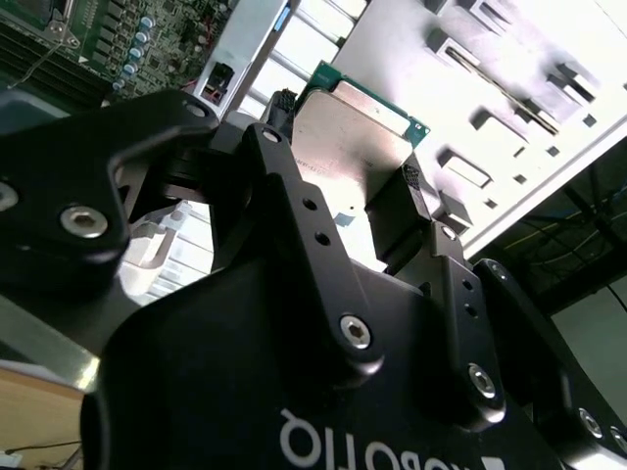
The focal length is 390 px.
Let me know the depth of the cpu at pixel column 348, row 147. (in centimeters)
15.2
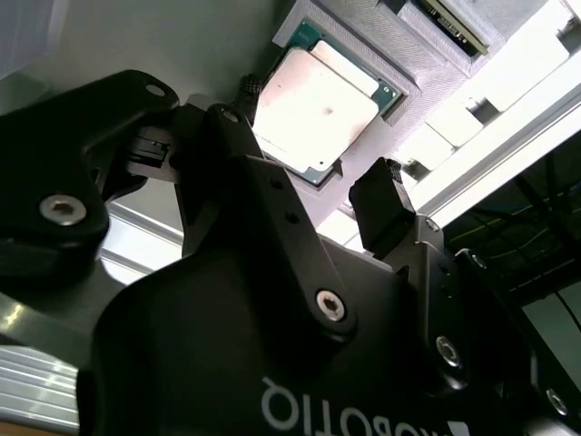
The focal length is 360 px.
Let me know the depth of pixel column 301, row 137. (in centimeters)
15.7
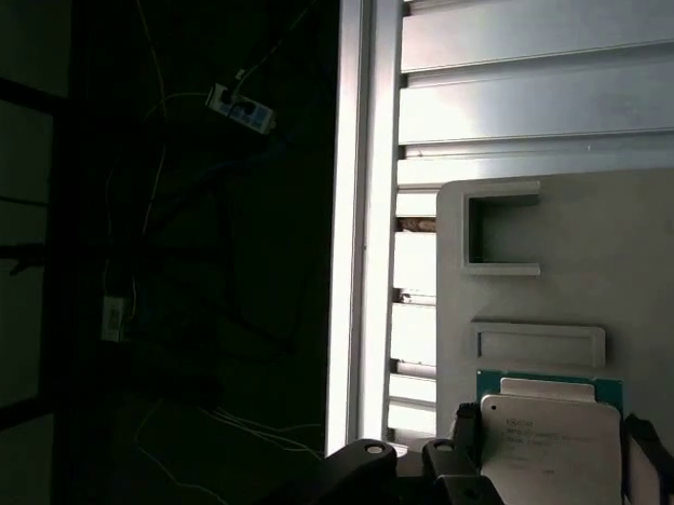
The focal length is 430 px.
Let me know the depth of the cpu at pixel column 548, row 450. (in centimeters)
15.0
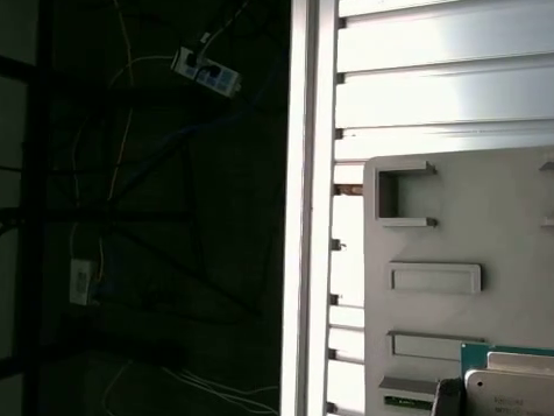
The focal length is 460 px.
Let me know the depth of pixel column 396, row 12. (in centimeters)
30.4
